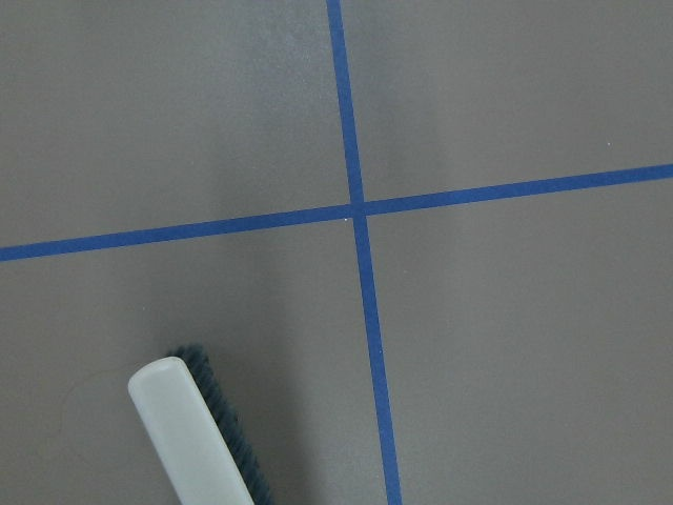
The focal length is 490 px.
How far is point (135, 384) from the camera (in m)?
0.292
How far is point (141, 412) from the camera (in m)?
0.293
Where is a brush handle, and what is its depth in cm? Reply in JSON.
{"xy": [197, 460], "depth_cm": 29.1}
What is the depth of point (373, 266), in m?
0.347
